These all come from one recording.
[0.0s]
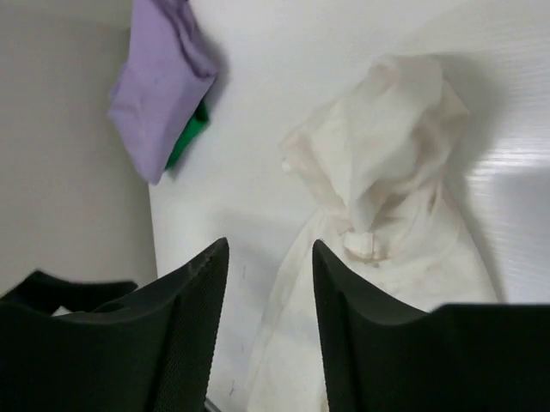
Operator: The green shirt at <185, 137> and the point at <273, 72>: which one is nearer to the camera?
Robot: point at <273, 72>
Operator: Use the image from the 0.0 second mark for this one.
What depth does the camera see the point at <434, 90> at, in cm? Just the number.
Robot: 22.8
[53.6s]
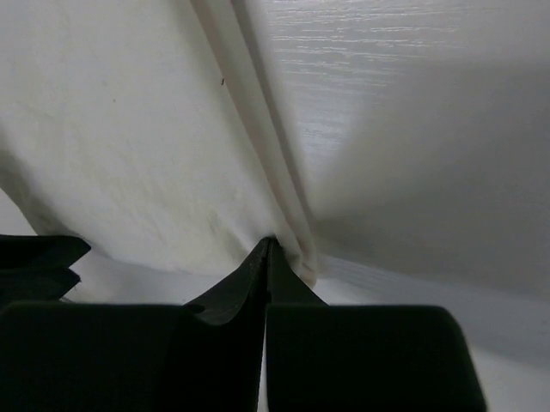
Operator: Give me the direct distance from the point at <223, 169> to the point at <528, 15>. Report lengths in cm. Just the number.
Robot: 10.3
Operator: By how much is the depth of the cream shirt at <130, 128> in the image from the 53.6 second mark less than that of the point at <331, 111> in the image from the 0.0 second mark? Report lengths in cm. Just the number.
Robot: 15.9
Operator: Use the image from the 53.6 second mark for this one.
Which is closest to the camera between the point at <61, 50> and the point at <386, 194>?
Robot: point at <386, 194>
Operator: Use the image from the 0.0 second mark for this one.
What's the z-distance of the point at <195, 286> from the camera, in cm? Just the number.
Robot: 9.7
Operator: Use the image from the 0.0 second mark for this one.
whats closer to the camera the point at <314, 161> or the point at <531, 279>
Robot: point at <531, 279>
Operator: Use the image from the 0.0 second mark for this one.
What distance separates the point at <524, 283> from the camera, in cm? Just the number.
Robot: 23.9
